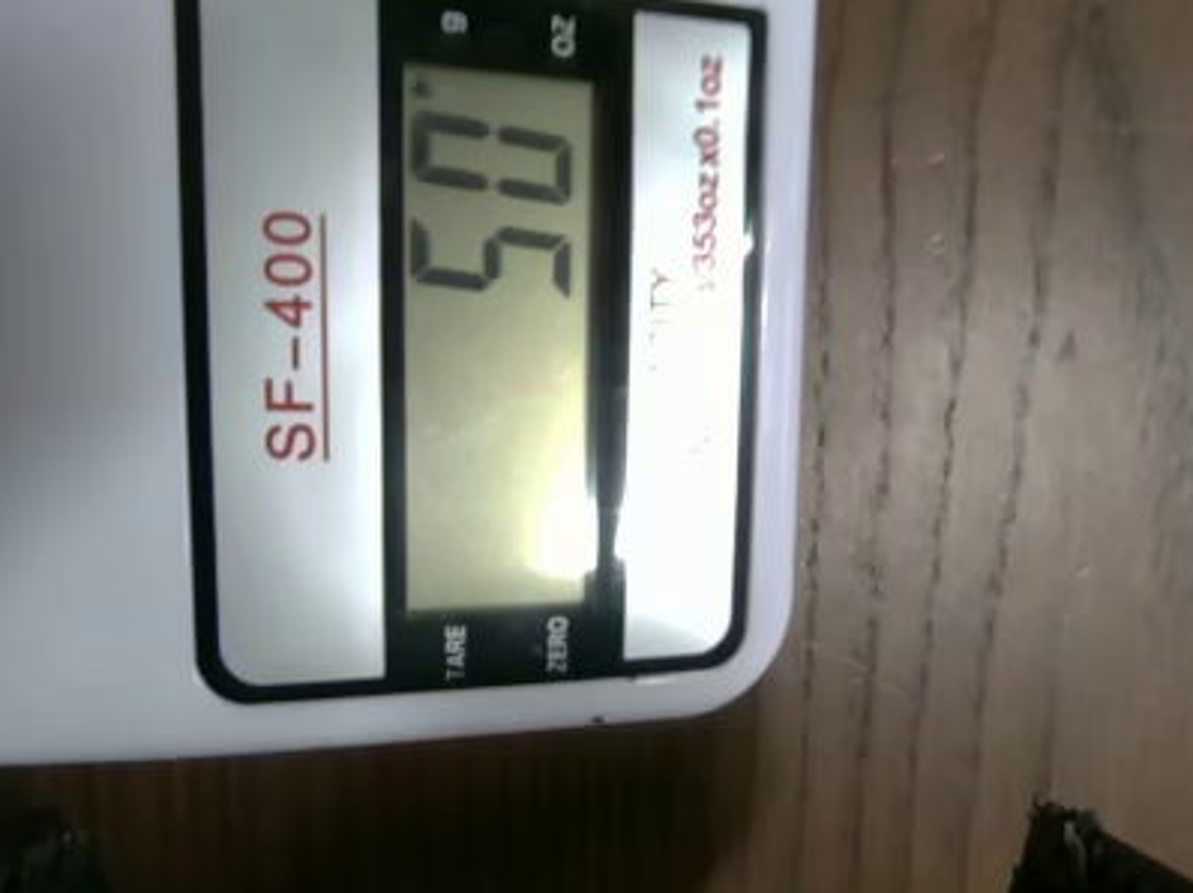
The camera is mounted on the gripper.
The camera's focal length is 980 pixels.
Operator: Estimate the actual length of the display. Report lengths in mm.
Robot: 51
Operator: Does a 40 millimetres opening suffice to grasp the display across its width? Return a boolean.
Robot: True
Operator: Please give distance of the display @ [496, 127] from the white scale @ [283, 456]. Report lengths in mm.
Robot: 37
